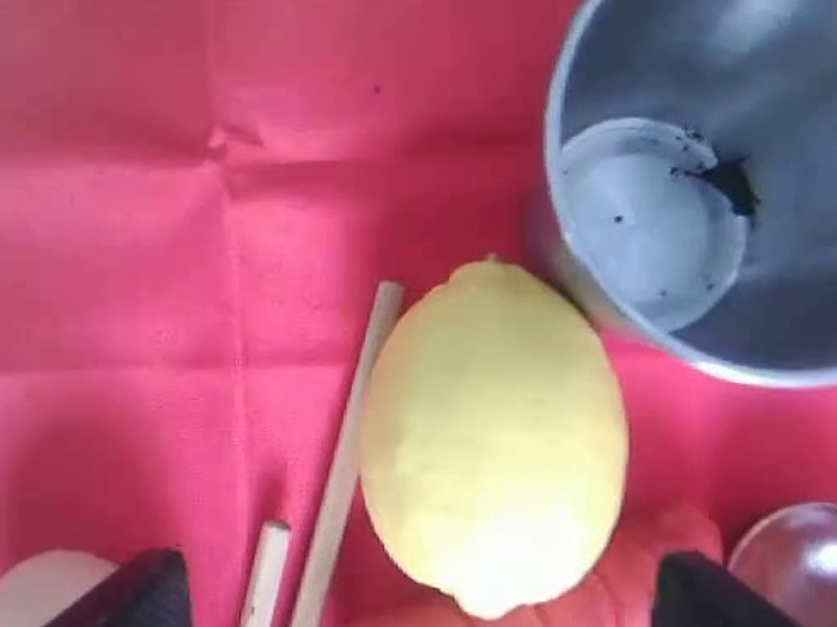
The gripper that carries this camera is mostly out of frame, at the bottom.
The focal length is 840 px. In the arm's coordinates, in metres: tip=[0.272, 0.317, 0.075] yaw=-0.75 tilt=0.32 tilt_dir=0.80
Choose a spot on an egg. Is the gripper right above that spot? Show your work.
Egg: at (35, 598)
Where the gripper would land: (421, 543)
Offset right in the picture ≈ -0.083 m
Offset up in the picture ≈ -0.018 m
Picture right, in the arm's axes = (cos(yaw), sin(yaw)) = (cos(-0.75), sin(-0.75)) = (0.732, -0.682)
Picture up, in the arm's axes = (-sin(yaw), cos(yaw)) = (0.682, 0.732)
Move = offset right × picture right + offset up × picture up = -0.083 × (0.732, -0.682) + (-0.018) × (0.682, 0.732) = (-0.073, 0.043) m
New position = tip + move = (0.272, 0.317) + (-0.073, 0.043) = (0.199, 0.360) m
Length of the move = √((-0.073)² + 0.043²) = 0.085 m
Lined up (within 0.02 m)? 0.085 ≥ 0.02, so no
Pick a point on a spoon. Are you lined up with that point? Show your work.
Spoon: at (813, 573)
Where the gripper would land: (421, 543)
Offset right in the picture ≈ 0.096 m
Offset up in the picture ≈ -0.015 m
Picture right, in the arm's axes = (cos(yaw), sin(yaw)) = (cos(-0.75), sin(-0.75)) = (0.732, -0.682)
Picture up, in the arm's axes = (-sin(yaw), cos(yaw)) = (0.682, 0.732)
Move = offset right × picture right + offset up × picture up = 0.096 × (0.732, -0.682) + (-0.015) × (0.682, 0.732) = (0.060, -0.076) m
New position = tip + move = (0.272, 0.317) + (0.060, -0.076) = (0.332, 0.241) m
Length of the move = √(0.060² + (-0.076)²) = 0.097 m
Lined up (within 0.02 m)? 0.097 ≥ 0.02, so no
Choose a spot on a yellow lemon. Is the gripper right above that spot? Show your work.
Yellow lemon: at (494, 436)
Where the gripper would land: (421, 543)
Offset right in the picture ≈ 0.013 m
Offset up in the picture ≈ 0.021 m
Picture right, in the arm's axes = (cos(yaw), sin(yaw)) = (cos(-0.75), sin(-0.75)) = (0.732, -0.682)
Picture up, in the arm's axes = (-sin(yaw), cos(yaw)) = (0.682, 0.732)
Move = offset right × picture right + offset up × picture up = 0.013 × (0.732, -0.682) + 0.021 × (0.682, 0.732) = (0.024, 0.007) m
New position = tip + move = (0.272, 0.317) + (0.024, 0.007) = (0.296, 0.324) m
Length of the move = √(0.024² + 0.007²) = 0.025 m
Lined up (within 0.02 m)? 0.025 ≥ 0.02, so no
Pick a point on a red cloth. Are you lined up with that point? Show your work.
Red cloth: at (82, 224)
Where the gripper would land: (421, 543)
Offset right in the picture ≈ -0.081 m
Offset up in the picture ≈ 0.065 m
Picture right, in the arm's axes = (cos(yaw), sin(yaw)) = (cos(-0.75), sin(-0.75)) = (0.732, -0.682)
Picture up, in the arm's axes = (-sin(yaw), cos(yaw)) = (0.682, 0.732)
Move = offset right × picture right + offset up × picture up = -0.081 × (0.732, -0.682) + 0.065 × (0.682, 0.732) = (-0.015, 0.103) m
New position = tip + move = (0.272, 0.317) + (-0.015, 0.103) = (0.257, 0.420) m
Length of the move = √((-0.015)² + 0.103²) = 0.104 m
Lined up (within 0.02 m)? 0.104 ≥ 0.02, so no
